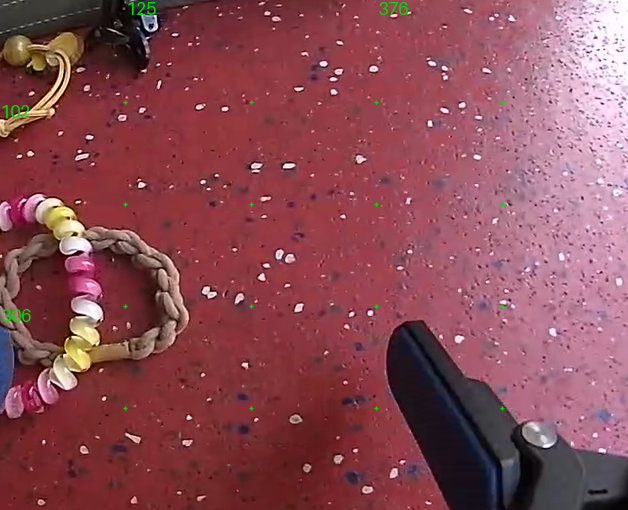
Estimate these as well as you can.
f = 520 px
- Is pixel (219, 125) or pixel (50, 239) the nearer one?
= pixel (50, 239)
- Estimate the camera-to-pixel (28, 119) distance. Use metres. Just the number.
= 0.163
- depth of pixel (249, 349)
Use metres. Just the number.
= 0.141
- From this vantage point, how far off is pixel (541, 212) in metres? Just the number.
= 0.158
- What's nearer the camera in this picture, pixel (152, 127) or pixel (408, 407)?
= pixel (408, 407)
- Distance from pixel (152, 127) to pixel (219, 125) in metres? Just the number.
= 0.024
